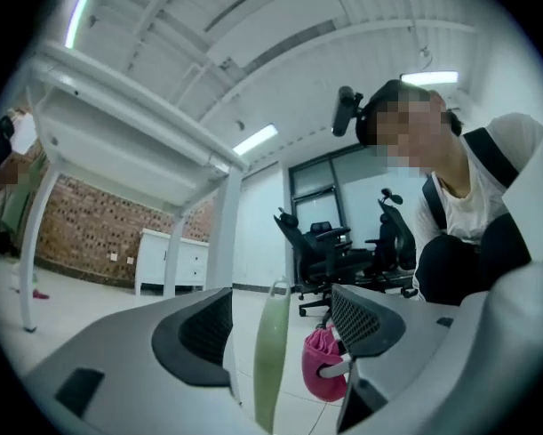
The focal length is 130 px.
**does the point at (340, 206) sit closer to the lens than the point at (284, 148) does
A: No
B: Yes**
B

**Does the point at (292, 194) lie farther from the camera than the point at (226, 272)?
A: Yes
B: No**
A

**Estimate, in the real 3D scene, the distance from the point at (316, 197) to the point at (340, 206).
A: 0.32 m
B: 0.83 m
C: 0.20 m
D: 0.52 m**
D

